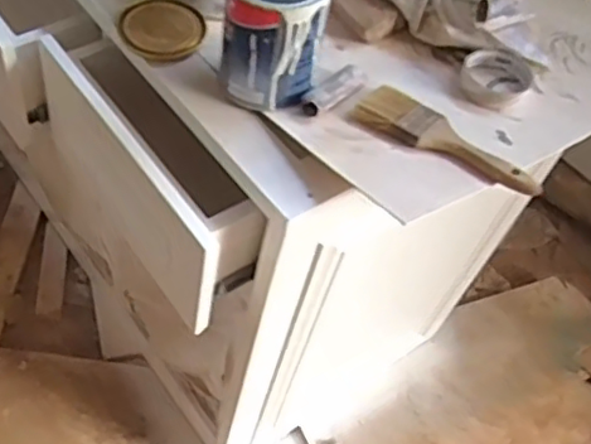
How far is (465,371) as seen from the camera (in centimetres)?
162.5

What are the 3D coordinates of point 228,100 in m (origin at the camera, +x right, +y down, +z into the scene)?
(-0.077, -0.137, 0.827)

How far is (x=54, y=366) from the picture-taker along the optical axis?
4.769 feet

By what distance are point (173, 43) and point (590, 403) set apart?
4.110 feet

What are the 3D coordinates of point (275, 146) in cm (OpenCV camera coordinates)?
(-2.3, -8.1, 79.7)

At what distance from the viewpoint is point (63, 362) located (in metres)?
1.479

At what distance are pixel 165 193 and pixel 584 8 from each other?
0.633 meters

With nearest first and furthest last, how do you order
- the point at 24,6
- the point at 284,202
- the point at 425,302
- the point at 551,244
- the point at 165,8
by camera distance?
the point at 284,202 → the point at 165,8 → the point at 24,6 → the point at 425,302 → the point at 551,244

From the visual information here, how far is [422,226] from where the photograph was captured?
1.545 metres

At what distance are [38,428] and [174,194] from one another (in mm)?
853

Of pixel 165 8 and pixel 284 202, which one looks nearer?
pixel 284 202

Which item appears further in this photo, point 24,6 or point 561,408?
point 561,408

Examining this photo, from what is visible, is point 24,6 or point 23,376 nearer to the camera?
point 24,6

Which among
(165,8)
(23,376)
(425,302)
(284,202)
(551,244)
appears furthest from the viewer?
(551,244)

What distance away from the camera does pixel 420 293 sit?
62.63 inches

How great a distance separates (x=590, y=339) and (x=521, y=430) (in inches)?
12.57

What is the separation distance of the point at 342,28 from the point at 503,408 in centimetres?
100.6

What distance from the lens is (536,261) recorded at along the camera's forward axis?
6.302ft

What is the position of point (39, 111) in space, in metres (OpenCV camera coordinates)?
(-0.360, -0.156, 1.000)

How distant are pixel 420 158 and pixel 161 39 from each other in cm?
33.7

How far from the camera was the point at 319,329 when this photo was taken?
1.545 metres

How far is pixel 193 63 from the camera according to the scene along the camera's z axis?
2.828 feet

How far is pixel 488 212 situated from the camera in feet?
5.008
